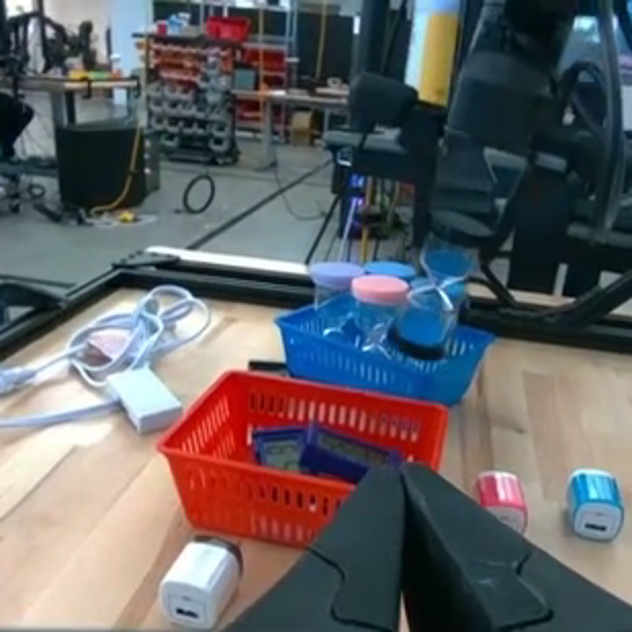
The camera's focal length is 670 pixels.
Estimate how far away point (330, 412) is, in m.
0.447
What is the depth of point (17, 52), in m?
3.742
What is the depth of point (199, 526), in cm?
38.8
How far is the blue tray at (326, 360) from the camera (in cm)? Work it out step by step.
Actual span ~ 16.0 cm
Edges: (282, 344), (477, 368)
Span in pixels = sqrt((477 - 282)**2 + (368 - 344)**2) = 196 px
Depth = focal length * actual span / span in pixels = 670 * 16.0 / 196 = 54.7 cm
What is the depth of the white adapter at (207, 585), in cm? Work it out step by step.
Actual span ~ 3.1 cm
Edges: (173, 568), (229, 596)
Span in pixels = sqrt((229 - 173)**2 + (596 - 568)**2) = 63 px
Depth = focal length * actual span / span in pixels = 670 * 3.1 / 63 = 33.0 cm
